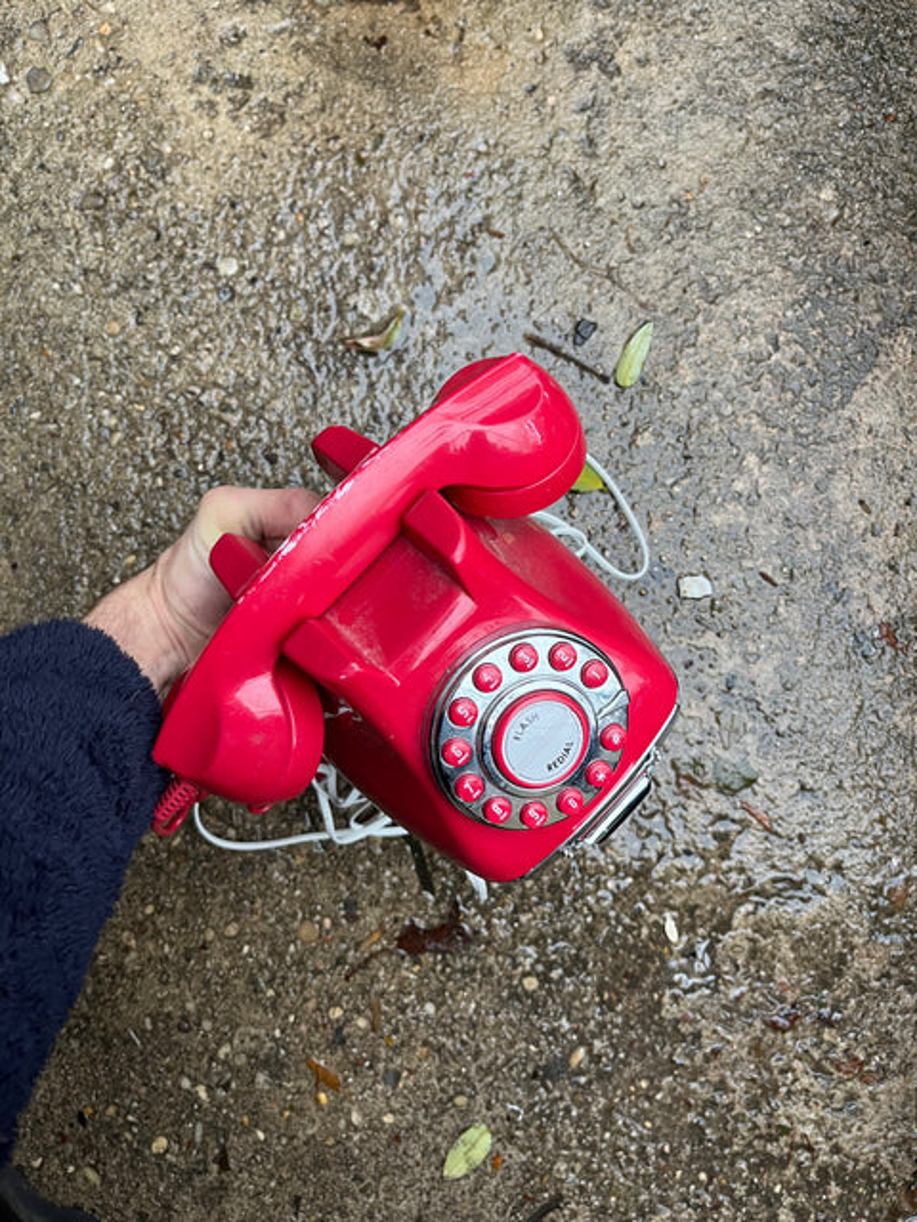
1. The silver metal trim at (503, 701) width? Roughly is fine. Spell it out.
Three inches.
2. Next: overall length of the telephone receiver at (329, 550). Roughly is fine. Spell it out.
Nine inches.
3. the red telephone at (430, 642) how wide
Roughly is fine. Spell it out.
Eight inches.
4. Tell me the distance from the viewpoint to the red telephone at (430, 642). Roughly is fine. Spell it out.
Twenty-two inches.
